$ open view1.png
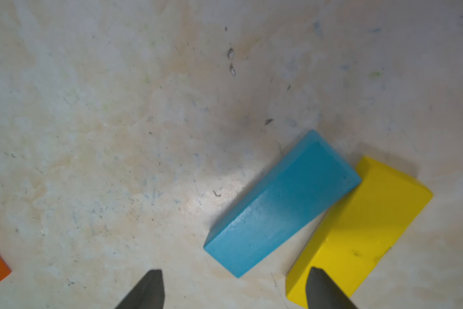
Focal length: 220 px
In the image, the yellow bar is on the right.
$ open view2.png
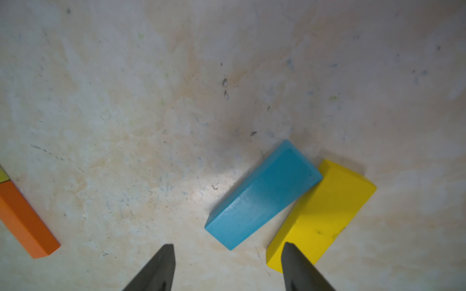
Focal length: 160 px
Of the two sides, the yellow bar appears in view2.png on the right.
